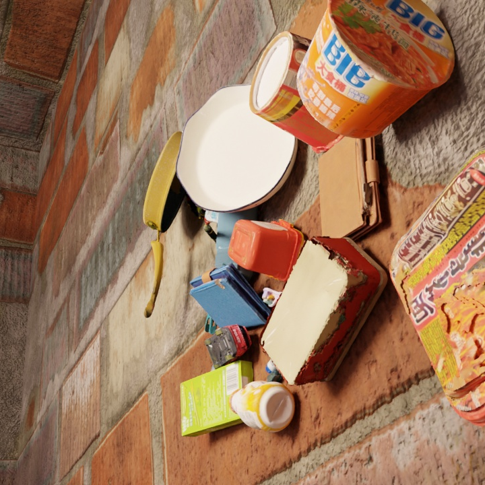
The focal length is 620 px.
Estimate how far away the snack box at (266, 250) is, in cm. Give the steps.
Edge pixels: (232, 232), (299, 254)
Physical size ≈ 9.8 cm
Size in the image = √((299 - 232)² + (254 - 232)²) = 71 px
Depth = focal length × physical size / size in the image = 620 × 9.8 / 71 = 85.6 cm
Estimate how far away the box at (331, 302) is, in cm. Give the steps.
Edge pixels: (356, 244), (284, 378)
Physical size ≈ 17.6 cm
Size in the image = √((356 - 284)² + (378 - 244)²) = 152 px
Depth = focal length × physical size / size in the image = 620 × 17.6 / 152 = 71.8 cm
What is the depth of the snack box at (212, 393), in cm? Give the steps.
Edge pixels: (251, 362), (182, 435)
Physical size ≈ 15.4 cm
Size in the image = √((251 - 182)² + (435 - 362)²) = 100 px
Depth = focal length × physical size / size in the image = 620 × 15.4 / 100 = 95.5 cm
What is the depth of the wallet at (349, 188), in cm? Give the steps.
Edge pixels: (347, 137), (352, 238)
Physical size ≈ 12.3 cm
Size in the image = √((352 - 347)² + (238 - 137)²) = 101 px
Depth = focal length × physical size / size in the image = 620 × 12.3 / 101 = 75.5 cm
